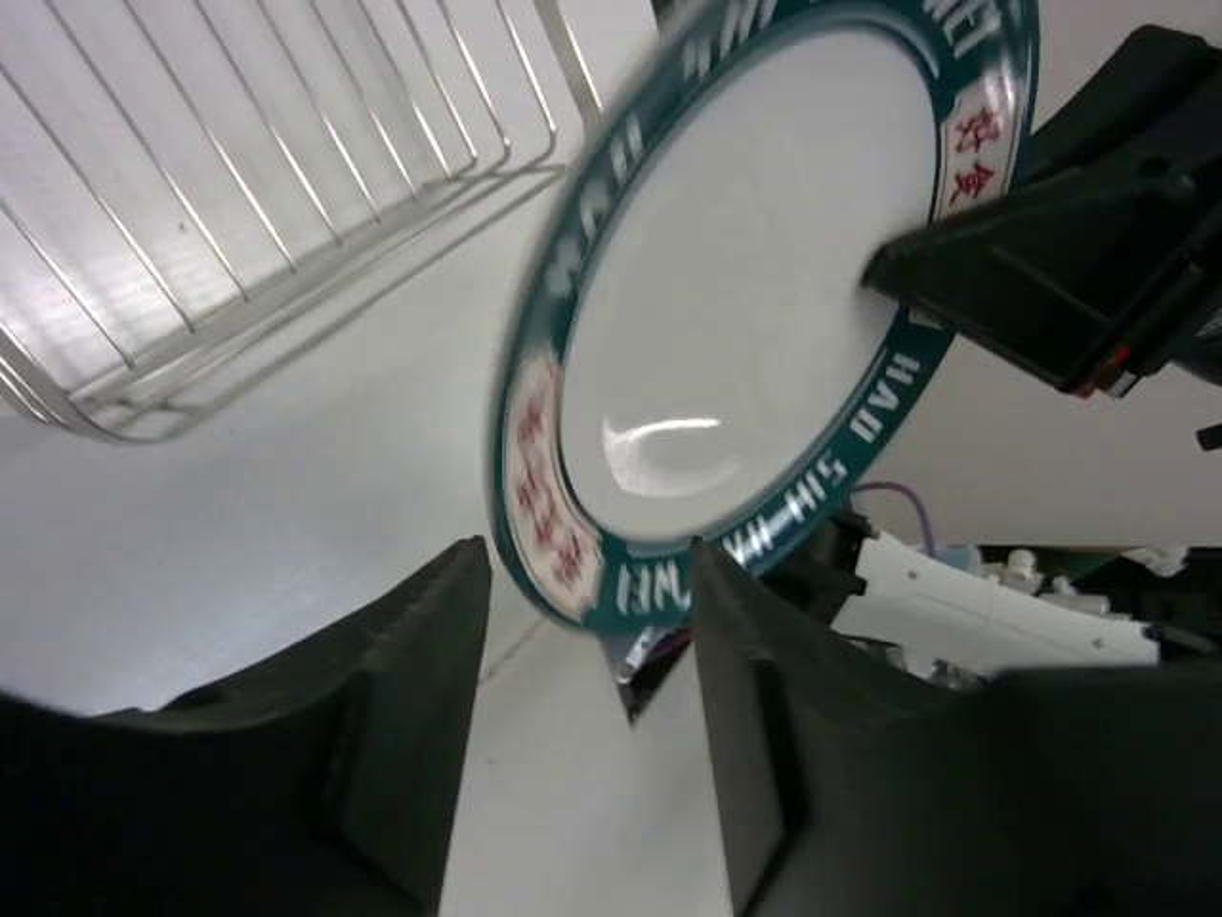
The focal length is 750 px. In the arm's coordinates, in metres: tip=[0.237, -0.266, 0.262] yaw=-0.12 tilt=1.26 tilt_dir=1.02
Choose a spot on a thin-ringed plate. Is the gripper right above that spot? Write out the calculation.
Thin-ringed plate: at (707, 377)
Going straight down, the gripper lands at: (532, 555)
Offset right in the image ≈ 0.045 m
Offset up in the image ≈ 0.046 m
Image right, in the arm's axes = (cos(yaw), sin(yaw)) = (cos(-0.12), sin(-0.12)) = (0.993, -0.120)
Image up, in the arm's axes = (-sin(yaw), cos(yaw)) = (0.120, 0.993)
Move = offset right × image right + offset up × image up = 0.045 × (0.993, -0.120) + 0.046 × (0.120, 0.993) = (0.050, 0.040) m
Goal = tip + move = (0.237, -0.266) + (0.050, 0.040) = (0.287, -0.226) m
Length of the move = √(0.050² + 0.040²) = 0.064 m
Lined up (within 0.02 m)? 0.064 ≥ 0.02, so no
